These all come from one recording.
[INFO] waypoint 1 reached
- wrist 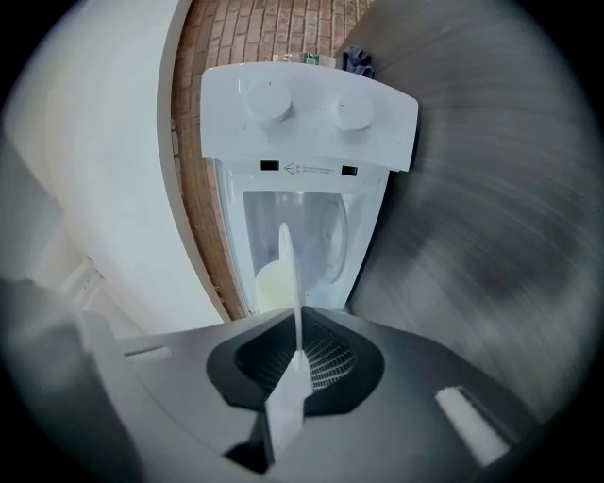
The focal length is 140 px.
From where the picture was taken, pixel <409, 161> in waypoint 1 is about 141 millimeters away.
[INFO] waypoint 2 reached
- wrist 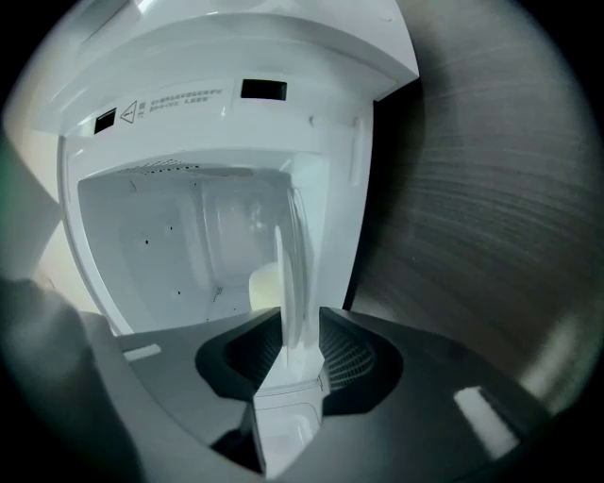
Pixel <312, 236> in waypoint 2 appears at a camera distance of 100 millimeters.
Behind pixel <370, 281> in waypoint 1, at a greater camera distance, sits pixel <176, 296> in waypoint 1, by 532 millimeters.
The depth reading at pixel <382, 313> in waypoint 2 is 89 millimeters.
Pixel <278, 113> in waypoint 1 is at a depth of 102 millimeters.
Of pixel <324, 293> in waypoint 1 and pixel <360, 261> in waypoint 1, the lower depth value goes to pixel <360, 261> in waypoint 1.
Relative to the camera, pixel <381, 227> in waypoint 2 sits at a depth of 93 millimeters.
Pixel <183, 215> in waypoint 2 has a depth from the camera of 226 millimeters.
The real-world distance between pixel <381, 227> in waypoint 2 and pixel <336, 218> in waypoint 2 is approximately 36 millimeters.
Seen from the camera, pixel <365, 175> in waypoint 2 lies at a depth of 79 millimeters.
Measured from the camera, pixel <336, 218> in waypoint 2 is 86 millimeters away.
